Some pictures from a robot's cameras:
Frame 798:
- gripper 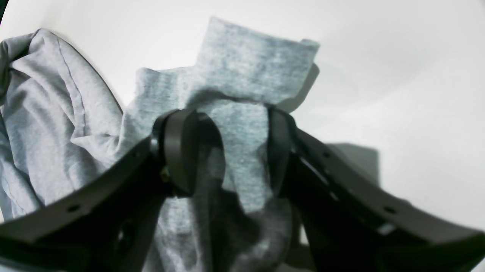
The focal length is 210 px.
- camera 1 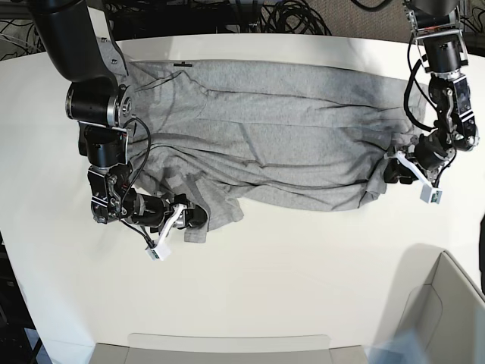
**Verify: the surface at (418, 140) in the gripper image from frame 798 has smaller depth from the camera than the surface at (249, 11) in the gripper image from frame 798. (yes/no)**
yes

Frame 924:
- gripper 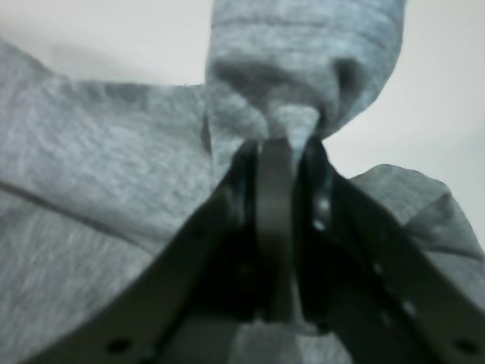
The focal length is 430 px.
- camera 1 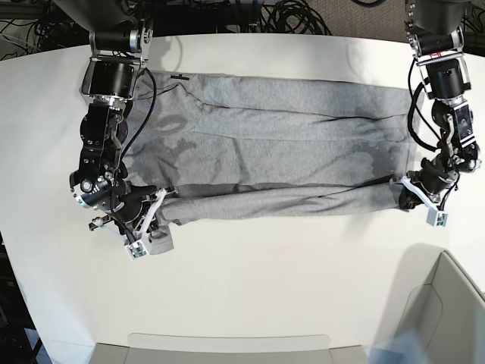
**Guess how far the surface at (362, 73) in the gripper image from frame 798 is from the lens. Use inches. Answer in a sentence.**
The range from the camera to the surface at (362, 73) in the gripper image from frame 798 is 4.4in.

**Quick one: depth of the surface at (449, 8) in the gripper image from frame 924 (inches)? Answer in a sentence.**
In camera coordinates, the surface at (449, 8) in the gripper image from frame 924 has a depth of 8.4in.

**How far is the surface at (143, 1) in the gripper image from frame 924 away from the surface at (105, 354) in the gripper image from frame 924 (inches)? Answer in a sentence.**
The vector from the surface at (143, 1) in the gripper image from frame 924 to the surface at (105, 354) in the gripper image from frame 924 has a length of 7.7in.

